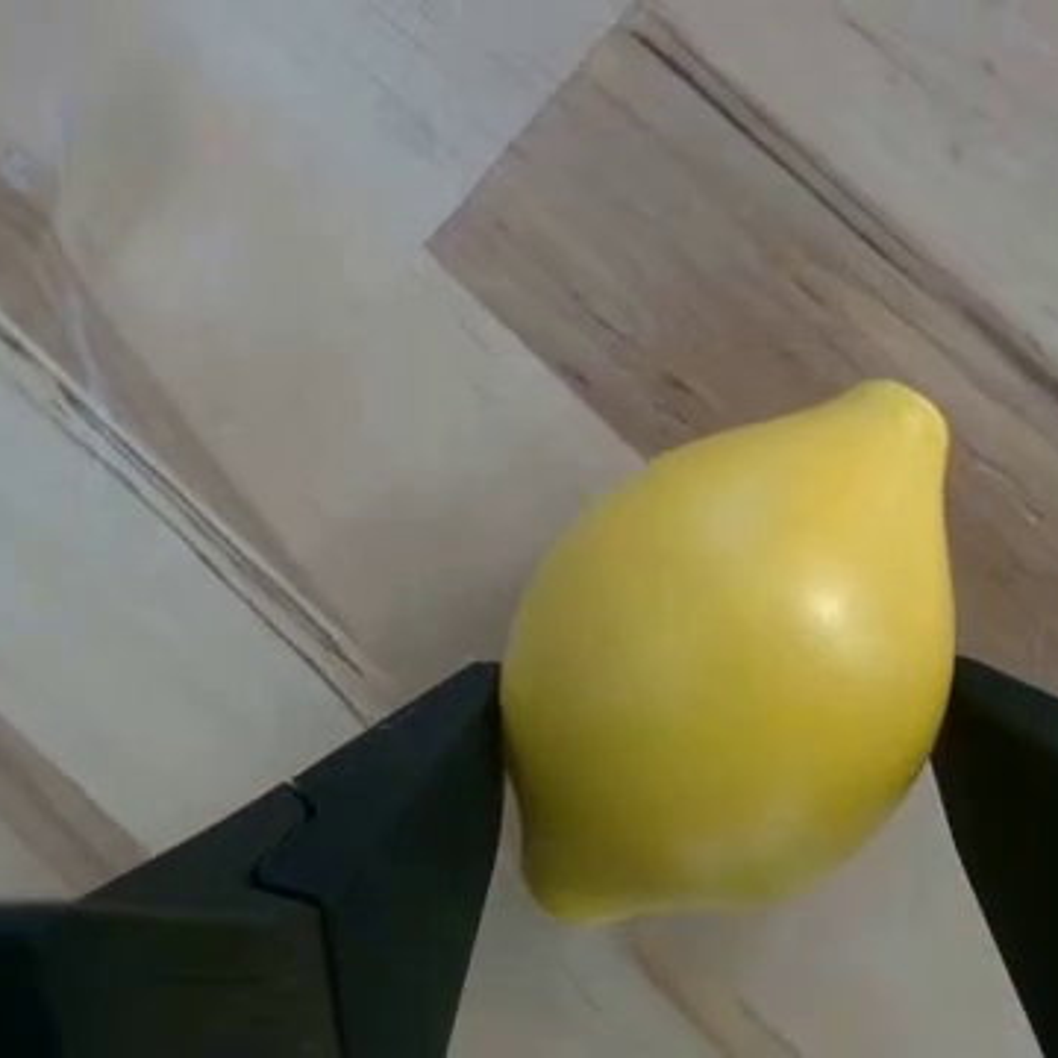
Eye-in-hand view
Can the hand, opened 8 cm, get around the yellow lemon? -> yes
